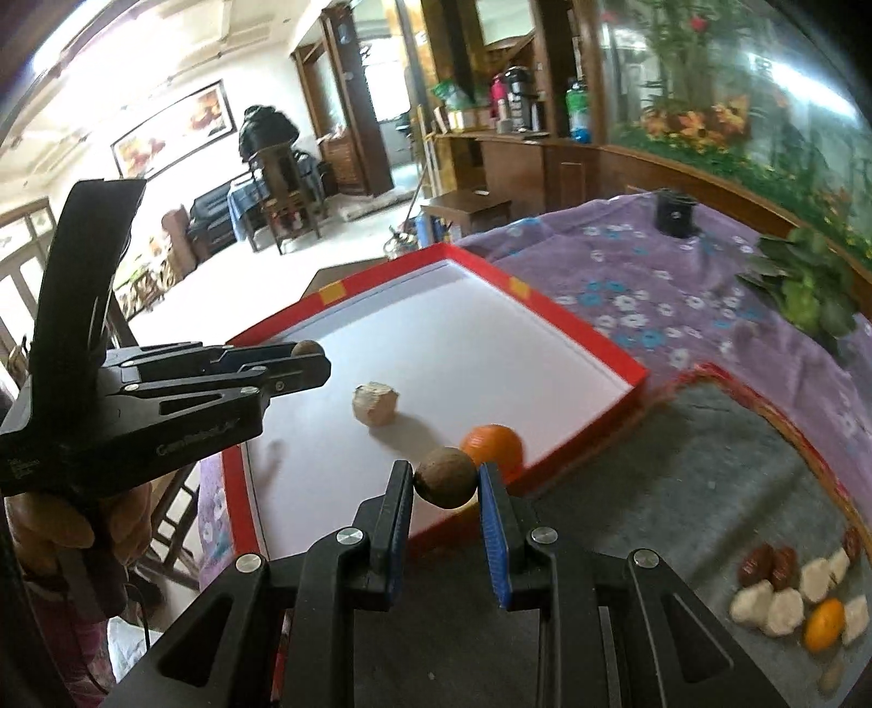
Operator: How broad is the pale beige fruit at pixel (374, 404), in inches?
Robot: Just about 1.1 inches.
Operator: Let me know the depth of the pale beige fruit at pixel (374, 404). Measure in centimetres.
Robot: It's 19.9 centimetres away.
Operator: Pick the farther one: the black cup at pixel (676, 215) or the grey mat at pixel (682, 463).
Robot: Looks like the black cup.
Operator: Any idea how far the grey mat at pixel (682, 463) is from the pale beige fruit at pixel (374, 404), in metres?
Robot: About 0.194 metres, straight-line.
